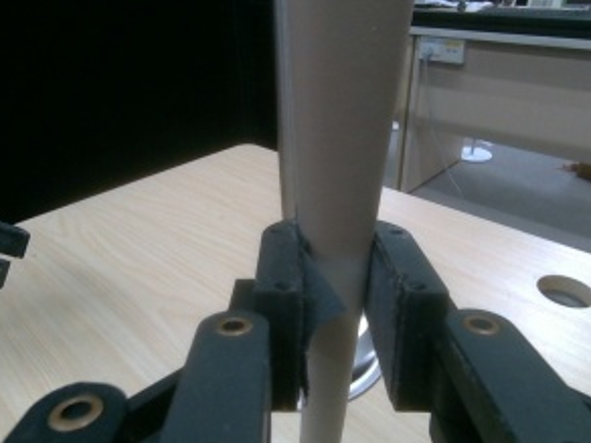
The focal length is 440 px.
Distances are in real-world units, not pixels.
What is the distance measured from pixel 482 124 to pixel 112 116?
126.3 centimetres

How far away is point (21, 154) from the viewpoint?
994mm

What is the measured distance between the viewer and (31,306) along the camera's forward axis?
40.8 centimetres

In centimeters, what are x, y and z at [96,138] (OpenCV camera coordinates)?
(-51.2, -21.3, 112.5)

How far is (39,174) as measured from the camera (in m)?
1.038

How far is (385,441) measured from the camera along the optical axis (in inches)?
11.15

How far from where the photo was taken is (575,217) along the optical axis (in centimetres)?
173.9

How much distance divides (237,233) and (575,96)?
4.423ft

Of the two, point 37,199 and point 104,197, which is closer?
point 104,197

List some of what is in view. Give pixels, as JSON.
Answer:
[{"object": "spoon", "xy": [341, 187]}]

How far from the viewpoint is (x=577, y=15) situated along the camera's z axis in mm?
1384

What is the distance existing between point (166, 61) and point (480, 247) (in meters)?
1.056

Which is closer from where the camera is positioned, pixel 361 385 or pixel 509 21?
pixel 361 385

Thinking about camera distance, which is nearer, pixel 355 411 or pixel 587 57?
pixel 355 411

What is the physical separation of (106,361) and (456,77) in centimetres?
160.8

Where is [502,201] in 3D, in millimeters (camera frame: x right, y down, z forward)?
(887, -86, 1883)

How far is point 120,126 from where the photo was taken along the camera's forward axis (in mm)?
1171

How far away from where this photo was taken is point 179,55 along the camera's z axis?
1259mm
